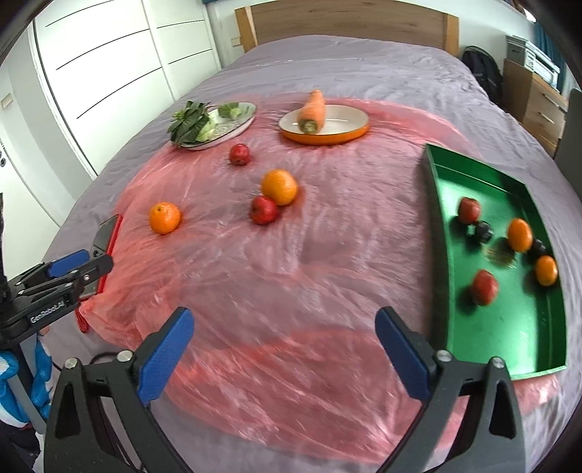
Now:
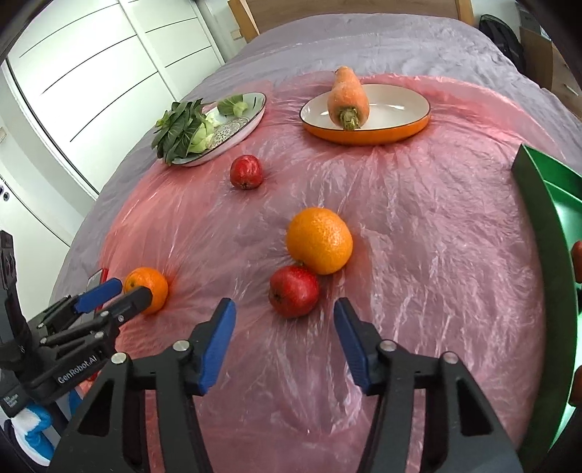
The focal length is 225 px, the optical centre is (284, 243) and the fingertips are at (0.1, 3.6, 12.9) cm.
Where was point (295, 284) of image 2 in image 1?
[263, 202]
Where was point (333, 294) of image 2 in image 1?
[284, 215]
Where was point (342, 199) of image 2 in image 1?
[295, 170]
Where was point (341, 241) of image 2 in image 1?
[289, 184]
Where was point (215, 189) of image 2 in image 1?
[217, 163]
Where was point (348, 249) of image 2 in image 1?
[294, 189]
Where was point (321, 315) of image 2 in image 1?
[276, 223]
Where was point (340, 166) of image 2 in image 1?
[296, 154]
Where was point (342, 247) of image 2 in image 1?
[291, 186]
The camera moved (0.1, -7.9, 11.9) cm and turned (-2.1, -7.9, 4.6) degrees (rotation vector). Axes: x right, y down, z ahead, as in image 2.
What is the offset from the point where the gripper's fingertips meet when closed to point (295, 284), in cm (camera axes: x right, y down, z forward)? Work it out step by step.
Match in image 1: (263, 202)
Lens distortion: small
Corrected for the turn = (263, 202) rotated by (2.1, 7.9, -4.6) degrees = (290, 194)
Disparity in y = 194 - 284 = -90 px
Pixels from centre = 194 - 243 = -49 px
Depth = (focal length × move down - pixels from centre × move ahead) / disparity = (225 × (-7.9) - (-49) × 11.9) / (-90) = (-1777.5 - (-583.1)) / (-90) = -1194.4 / (-90) = 13.3 cm
Right of the camera = (x - centre x) × depth / focal length = (295 - 284) × 13.3 / 225 = 0.7 cm
Down from the camera = (y - centre y) × depth / focal length = (284 - 243) × 13.3 / 225 = 2.4 cm
Offset = (right, down, depth) - fingertips = (0.7, 2.4, 13.3) - (0.1, 3.6, 12.9) = (0.6, -1.2, 0.4) cm
Between the fingers? maybe
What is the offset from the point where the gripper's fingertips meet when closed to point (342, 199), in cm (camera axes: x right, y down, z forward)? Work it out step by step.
Match in image 1: (295, 170)
Lens distortion: too large to triangulate
Depth by eye ≈ 16.6 cm
Right of the camera ≈ 4.5 cm
Down from the camera ≈ -3.4 cm
Offset = (right, down, depth) - fingertips = (4.5, -3.4, 16.6) - (0.1, 3.6, 12.9) = (4.4, -7.0, 3.7) cm
Between the fingers? no
